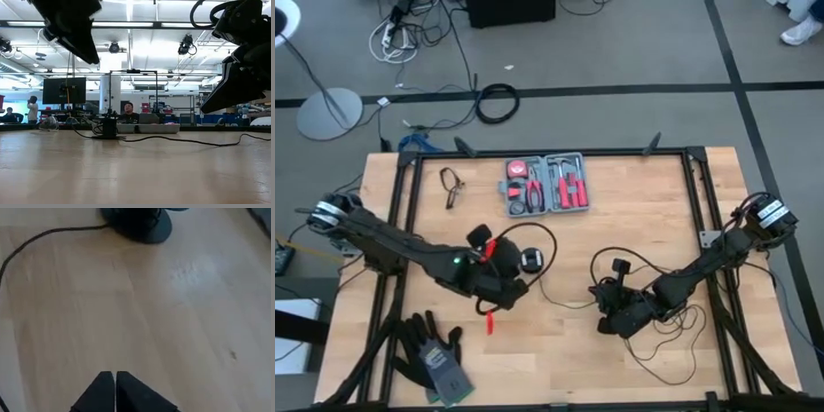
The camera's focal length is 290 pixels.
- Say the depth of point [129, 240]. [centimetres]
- 23.6 centimeters
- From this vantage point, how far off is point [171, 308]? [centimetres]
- 21.4 centimeters
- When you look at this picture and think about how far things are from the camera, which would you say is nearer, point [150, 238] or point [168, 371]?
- point [168, 371]
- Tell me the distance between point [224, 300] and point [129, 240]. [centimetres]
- 8.8 centimeters
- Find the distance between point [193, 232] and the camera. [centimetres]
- 27.7 centimeters
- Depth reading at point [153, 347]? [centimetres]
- 18.9 centimeters
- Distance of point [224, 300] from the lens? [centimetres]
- 24.3 centimeters
